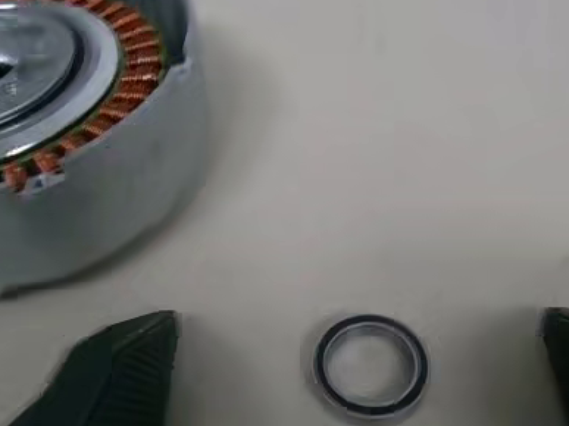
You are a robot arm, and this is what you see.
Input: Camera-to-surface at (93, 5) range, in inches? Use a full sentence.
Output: From the look of it, the surface at (93, 5) is 5 in from the camera.
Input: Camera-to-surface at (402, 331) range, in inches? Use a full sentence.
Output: From the look of it, the surface at (402, 331) is 4 in from the camera.
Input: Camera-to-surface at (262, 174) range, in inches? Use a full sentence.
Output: From the look of it, the surface at (262, 174) is 5 in from the camera.
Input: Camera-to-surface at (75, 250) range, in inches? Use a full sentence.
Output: From the look of it, the surface at (75, 250) is 4 in from the camera.
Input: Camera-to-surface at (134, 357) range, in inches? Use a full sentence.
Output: From the look of it, the surface at (134, 357) is 3 in from the camera.
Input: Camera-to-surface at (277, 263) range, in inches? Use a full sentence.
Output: From the look of it, the surface at (277, 263) is 5 in from the camera.
